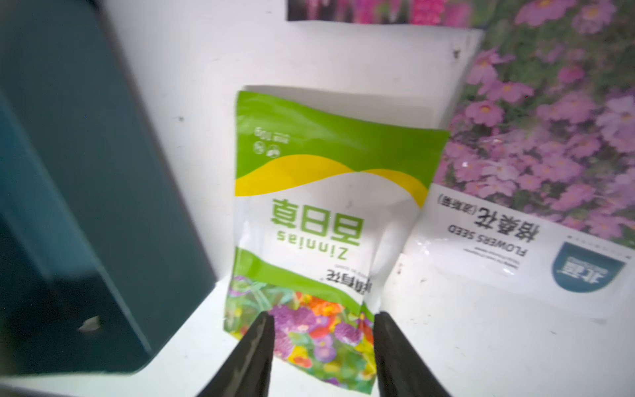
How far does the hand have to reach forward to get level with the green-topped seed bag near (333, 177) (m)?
0.059 m.

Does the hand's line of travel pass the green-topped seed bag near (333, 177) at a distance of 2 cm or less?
Nope.

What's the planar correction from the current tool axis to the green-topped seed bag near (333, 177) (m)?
0.008 m to the right, then 0.040 m up.

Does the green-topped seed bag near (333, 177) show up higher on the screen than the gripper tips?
Yep.

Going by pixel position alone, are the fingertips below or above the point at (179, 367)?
Above.

